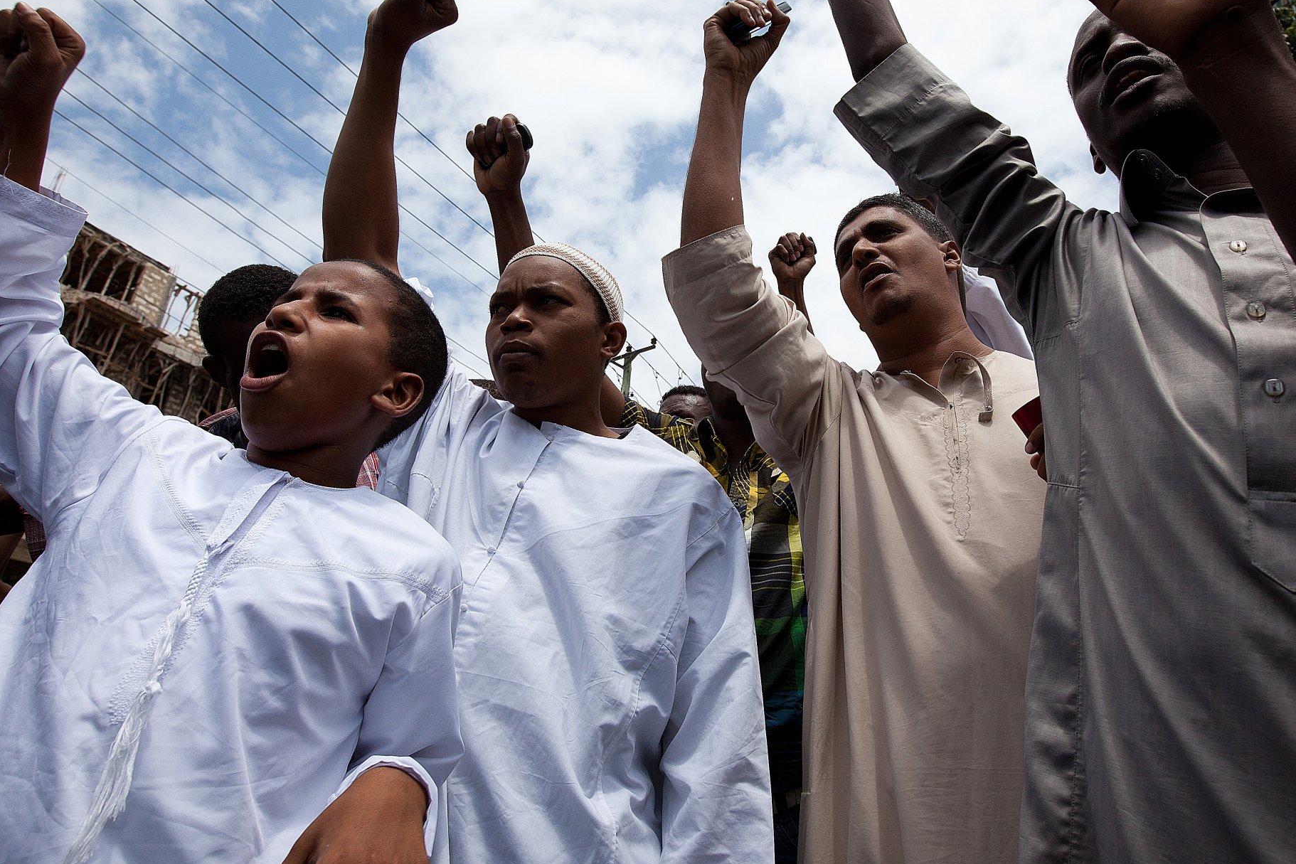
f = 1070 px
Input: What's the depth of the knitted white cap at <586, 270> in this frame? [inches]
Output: ~60.4 inches
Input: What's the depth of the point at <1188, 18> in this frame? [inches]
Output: ~32.9 inches
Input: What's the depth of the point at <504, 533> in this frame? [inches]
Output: ~48.3 inches
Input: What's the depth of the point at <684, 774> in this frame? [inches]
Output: ~43.6 inches
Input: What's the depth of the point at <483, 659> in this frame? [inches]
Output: ~43.8 inches
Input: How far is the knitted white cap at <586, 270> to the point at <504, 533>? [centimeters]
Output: ~45.7 centimeters
